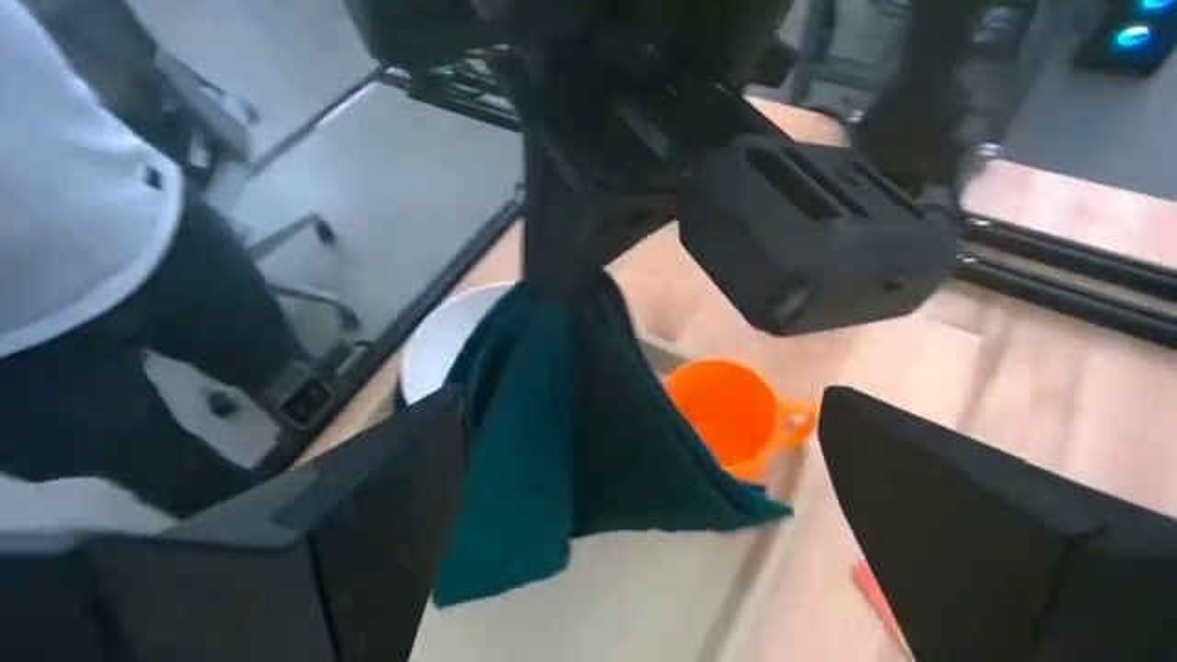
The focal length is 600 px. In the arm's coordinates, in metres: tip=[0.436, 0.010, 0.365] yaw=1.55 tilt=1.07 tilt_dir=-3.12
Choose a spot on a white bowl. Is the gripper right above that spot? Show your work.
White bowl: at (434, 342)
Spot straight below the gripper: below the image
Gap right in the image: about -0.164 m
Gap up in the image: about 0.263 m
Image right, in the arm's axes = (cos(yaw), sin(yaw)) = (cos(1.55), sin(1.55)) = (0.021, 1.000)
Image up, in the arm's axes = (-sin(yaw), cos(yaw)) = (-1.000, 0.021)
Move = gap right * image right + gap up * image up = -0.164 * (0.021, 1.000) + 0.263 * (-1.000, 0.021) = (-0.266, -0.158) m
Goal = tip + move = (0.436, 0.010) + (-0.266, -0.158) = (0.170, -0.148) m
Distance to move = sqrt((-0.266)^2 + (-0.158)^2) = 0.309 m
Lined up (within 0.02 m)? 0.309 >= 0.02, so no
